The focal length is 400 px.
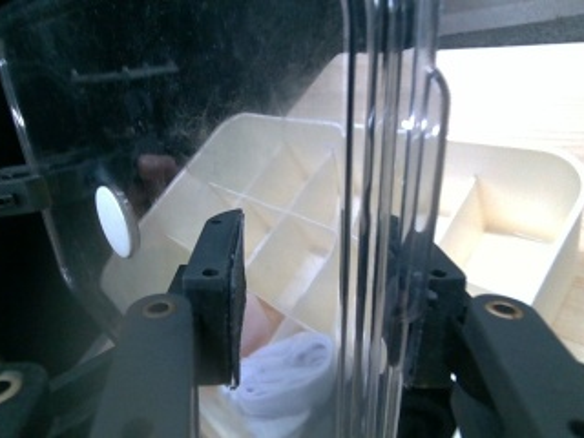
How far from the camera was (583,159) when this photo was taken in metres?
0.263

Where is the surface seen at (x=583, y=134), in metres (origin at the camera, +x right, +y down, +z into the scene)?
(0.194, -0.057, 0.273)

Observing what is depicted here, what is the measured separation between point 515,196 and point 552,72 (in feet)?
0.510

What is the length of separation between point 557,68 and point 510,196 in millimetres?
158

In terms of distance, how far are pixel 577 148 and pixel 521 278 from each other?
0.341 ft

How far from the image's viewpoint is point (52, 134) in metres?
0.272

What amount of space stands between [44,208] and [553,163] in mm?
307

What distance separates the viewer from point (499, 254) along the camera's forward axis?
0.250 metres

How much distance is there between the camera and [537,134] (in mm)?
290

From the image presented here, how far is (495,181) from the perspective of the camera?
0.226 metres

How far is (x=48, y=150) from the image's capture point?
278 millimetres

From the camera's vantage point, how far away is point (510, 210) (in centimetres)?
23.6

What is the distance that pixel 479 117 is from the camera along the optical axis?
0.326m

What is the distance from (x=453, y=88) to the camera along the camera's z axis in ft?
1.175

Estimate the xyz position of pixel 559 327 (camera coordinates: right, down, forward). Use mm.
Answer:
(141, 57, 216)

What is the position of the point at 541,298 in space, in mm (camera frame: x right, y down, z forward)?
(103, 33, 170)
